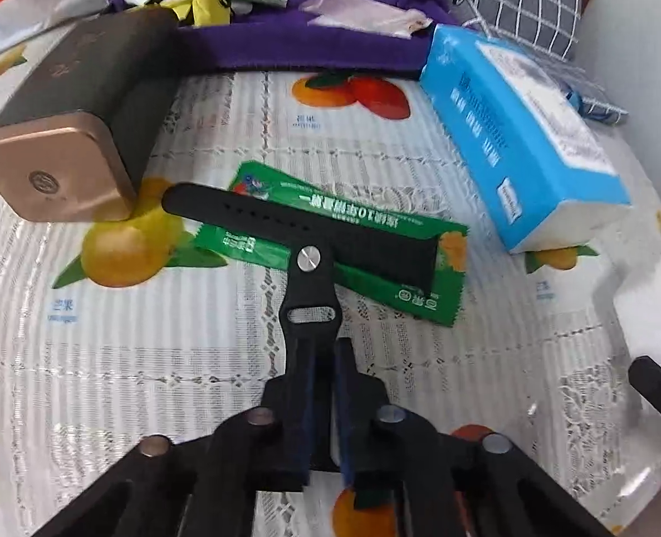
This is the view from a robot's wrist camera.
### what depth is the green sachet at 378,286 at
About 15 cm

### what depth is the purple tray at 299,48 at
About 20 cm

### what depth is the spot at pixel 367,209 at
About 16 cm

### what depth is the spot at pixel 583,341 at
About 16 cm

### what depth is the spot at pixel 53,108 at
About 9 cm

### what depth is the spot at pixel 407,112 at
About 22 cm

